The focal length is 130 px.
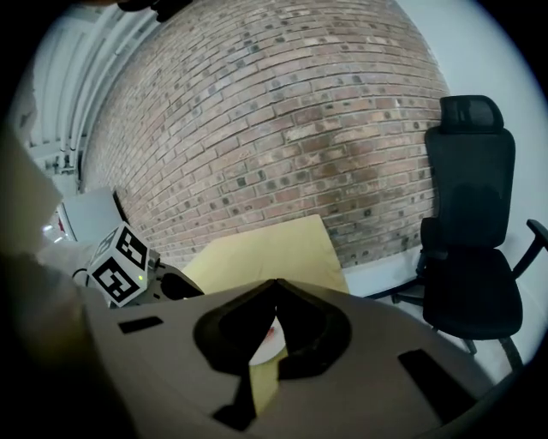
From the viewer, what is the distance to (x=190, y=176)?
603 millimetres

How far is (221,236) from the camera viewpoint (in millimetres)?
717

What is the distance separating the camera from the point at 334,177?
20.12 inches

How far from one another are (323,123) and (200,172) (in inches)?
24.08

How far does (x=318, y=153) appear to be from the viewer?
48.5cm

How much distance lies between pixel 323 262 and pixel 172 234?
3.285 ft

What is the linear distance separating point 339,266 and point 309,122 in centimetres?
52.0

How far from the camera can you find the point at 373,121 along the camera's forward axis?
39.0 cm

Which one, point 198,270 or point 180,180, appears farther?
point 180,180

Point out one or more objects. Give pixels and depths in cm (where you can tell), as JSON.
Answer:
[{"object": "marker cube", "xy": [120, 266]}, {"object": "brick wall", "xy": [282, 129], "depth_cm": 46.9}, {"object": "black office chair", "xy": [471, 231]}]

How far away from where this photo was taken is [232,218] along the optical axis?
660mm

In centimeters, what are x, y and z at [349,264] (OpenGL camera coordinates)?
(43.5, -28.9, -66.3)

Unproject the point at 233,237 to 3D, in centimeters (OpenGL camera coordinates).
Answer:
(-21.7, -12.0, -64.8)

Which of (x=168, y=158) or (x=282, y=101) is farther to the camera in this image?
(x=168, y=158)

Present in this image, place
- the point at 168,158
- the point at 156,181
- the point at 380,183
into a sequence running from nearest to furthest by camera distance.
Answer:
1. the point at 380,183
2. the point at 168,158
3. the point at 156,181

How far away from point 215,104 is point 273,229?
644mm

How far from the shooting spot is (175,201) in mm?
678

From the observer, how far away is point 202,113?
1.548 feet
